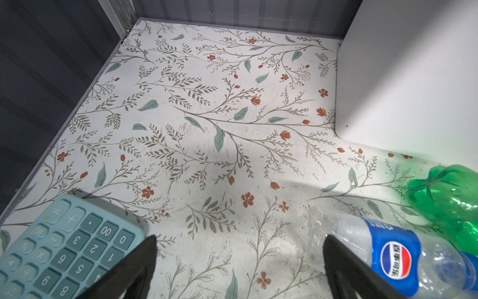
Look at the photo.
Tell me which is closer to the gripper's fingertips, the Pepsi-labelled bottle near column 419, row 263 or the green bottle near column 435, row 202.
the Pepsi-labelled bottle
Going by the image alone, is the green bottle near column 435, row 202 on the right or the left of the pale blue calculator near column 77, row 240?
right
